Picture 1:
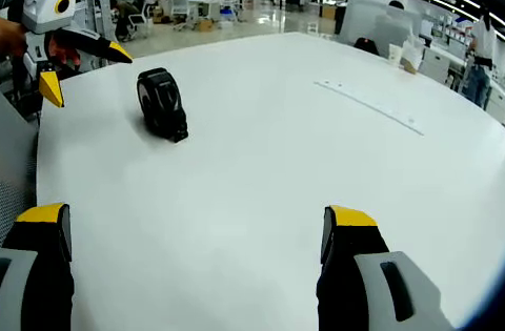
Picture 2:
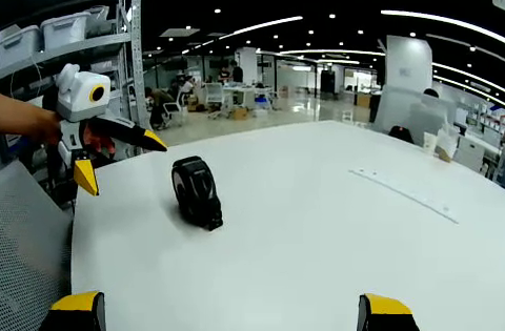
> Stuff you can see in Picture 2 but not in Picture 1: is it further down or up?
up
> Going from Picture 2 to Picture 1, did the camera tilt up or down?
down
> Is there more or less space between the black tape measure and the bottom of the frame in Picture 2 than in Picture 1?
less
